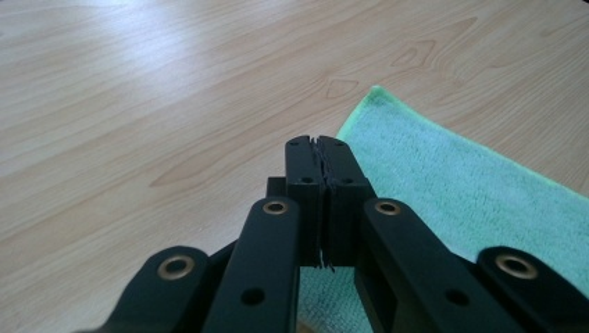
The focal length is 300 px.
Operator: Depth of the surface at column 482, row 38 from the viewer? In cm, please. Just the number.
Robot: 27.4
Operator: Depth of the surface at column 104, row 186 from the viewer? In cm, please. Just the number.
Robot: 15.8
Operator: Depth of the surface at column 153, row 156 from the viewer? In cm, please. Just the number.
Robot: 17.1
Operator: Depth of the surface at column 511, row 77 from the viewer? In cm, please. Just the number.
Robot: 24.8
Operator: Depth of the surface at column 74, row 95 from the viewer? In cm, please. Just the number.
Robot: 18.8
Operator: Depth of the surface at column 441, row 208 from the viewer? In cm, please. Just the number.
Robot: 17.3
